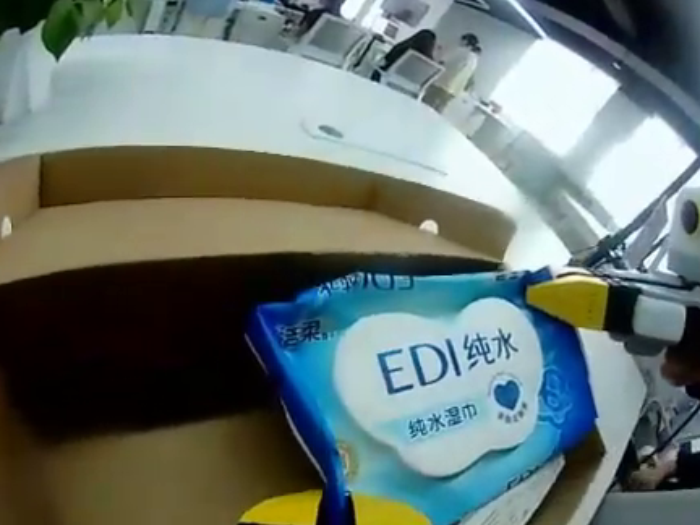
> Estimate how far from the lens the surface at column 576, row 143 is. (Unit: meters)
around 3.532 m
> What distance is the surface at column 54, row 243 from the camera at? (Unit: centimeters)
around 10.1 cm
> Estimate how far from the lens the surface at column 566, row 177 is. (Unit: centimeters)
around 351.3 cm
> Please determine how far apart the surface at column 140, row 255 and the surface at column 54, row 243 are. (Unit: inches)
around 2.0 in
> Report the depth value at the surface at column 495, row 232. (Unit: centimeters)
around 24.0 cm
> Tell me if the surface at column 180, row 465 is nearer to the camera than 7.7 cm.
no
